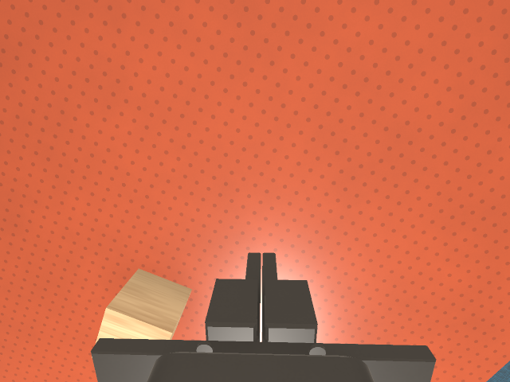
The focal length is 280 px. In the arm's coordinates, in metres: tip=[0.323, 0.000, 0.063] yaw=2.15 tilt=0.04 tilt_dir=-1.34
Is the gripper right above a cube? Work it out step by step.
Cube: pixel (145, 309)
Spot straight below the gripper: (266, 207)
Offset right in the image ~ -0.092 m
Offset up in the image ~ -0.071 m
Image right, in the arm's axes = (cos(yaw), sin(yaw)) = (cos(2.15), sin(2.15)) = (-0.547, 0.837)
Image up, in the arm's axes = (-sin(yaw), cos(yaw)) = (-0.837, -0.547)
Move = offset right * image right + offset up * image up = -0.092 * (-0.547, 0.837) + (-0.071) * (-0.837, -0.547) = (0.110, -0.038) m
Goal = tip + move = (0.323, 0.000) + (0.110, -0.038) = (0.433, -0.038) m
Distance to move = sqrt(0.110**2 + (-0.038)**2) = 0.116 m
Lined up (within 0.02 m)? 0.116 >= 0.02, so no
